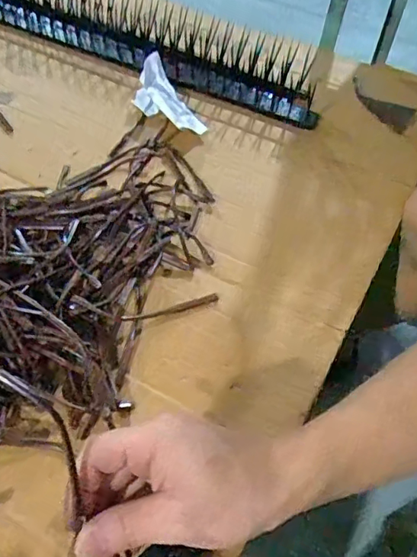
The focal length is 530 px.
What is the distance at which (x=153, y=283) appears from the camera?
19.69 inches

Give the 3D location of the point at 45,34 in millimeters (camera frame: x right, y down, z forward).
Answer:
(-248, -370, 785)

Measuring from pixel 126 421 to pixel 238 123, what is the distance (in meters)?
0.423

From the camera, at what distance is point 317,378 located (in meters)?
0.461

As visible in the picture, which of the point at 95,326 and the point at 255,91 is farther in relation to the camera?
the point at 255,91

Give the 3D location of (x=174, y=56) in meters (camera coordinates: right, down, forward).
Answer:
(-0.050, -0.322, 0.752)

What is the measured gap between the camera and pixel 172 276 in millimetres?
510

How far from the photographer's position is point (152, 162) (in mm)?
607

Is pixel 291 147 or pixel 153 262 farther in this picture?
pixel 291 147

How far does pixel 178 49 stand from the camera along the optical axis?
0.765m

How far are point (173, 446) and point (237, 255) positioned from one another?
282 mm

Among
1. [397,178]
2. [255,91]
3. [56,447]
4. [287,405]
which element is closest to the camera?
[56,447]

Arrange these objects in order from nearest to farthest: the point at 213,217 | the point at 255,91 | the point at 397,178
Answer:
the point at 213,217
the point at 397,178
the point at 255,91

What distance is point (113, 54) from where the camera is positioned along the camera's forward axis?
0.771 meters

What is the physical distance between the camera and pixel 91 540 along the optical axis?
0.286 m

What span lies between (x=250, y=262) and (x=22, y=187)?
0.264 m

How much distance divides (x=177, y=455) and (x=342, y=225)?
0.384 m

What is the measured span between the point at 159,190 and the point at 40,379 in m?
0.254

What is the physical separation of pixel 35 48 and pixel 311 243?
0.514 metres

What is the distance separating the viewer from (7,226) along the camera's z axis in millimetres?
504

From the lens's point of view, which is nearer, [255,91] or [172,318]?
[172,318]

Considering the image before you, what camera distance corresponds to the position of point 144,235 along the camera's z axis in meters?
0.527

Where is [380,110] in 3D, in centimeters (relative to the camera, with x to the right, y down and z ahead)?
(23.6, -23.0, 71.6)
